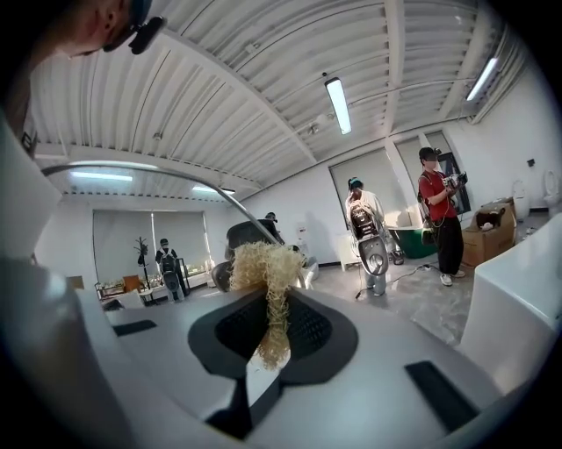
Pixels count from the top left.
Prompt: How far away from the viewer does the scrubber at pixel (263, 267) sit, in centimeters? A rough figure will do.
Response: 10

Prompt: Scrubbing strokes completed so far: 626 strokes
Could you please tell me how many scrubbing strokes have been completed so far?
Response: 626 strokes

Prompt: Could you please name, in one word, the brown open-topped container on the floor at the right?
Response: Box

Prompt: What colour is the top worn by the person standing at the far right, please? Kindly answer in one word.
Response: Red

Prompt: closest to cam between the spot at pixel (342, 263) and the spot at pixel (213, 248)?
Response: spot at pixel (342, 263)

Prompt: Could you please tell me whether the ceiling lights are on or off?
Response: Switched on

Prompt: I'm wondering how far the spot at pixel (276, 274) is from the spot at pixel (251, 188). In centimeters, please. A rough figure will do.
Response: 407

